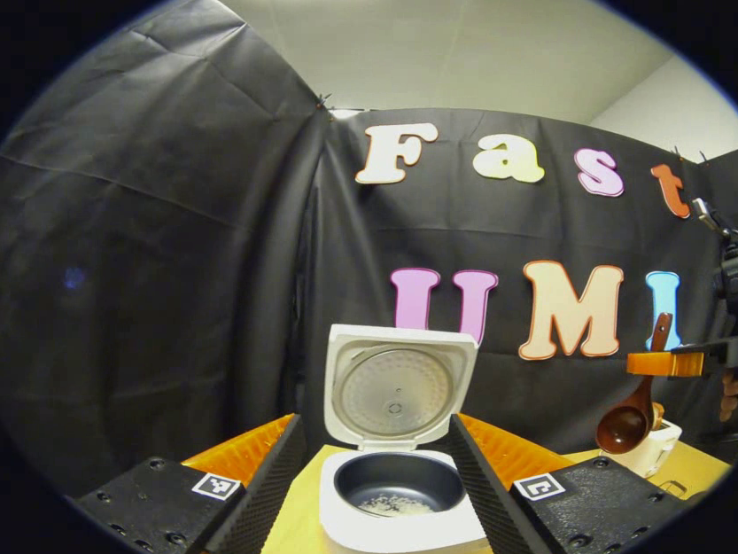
(1) In this image, is the surface at 322,487 over 24 cm away from the camera?
Solution: yes
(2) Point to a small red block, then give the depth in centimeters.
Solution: There isn't a small red block in this view.
(3) Find the dark inner pot. Give the pixel, then the depth in centimeters.
Solution: 392,485, 39.2 cm
